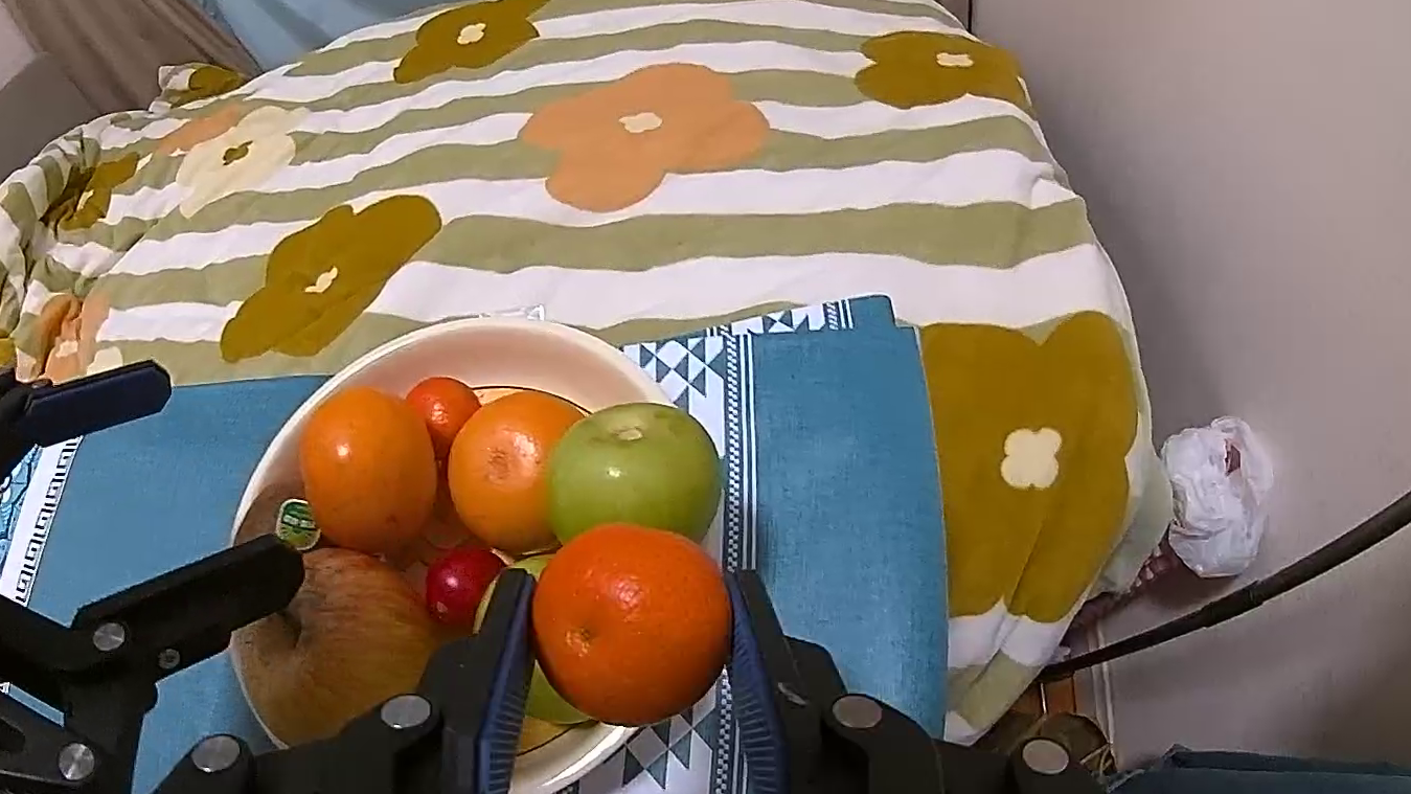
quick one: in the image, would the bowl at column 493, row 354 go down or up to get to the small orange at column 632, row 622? down
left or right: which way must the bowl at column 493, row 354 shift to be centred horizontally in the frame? right
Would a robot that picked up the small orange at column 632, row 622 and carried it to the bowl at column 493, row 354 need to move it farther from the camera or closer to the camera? farther
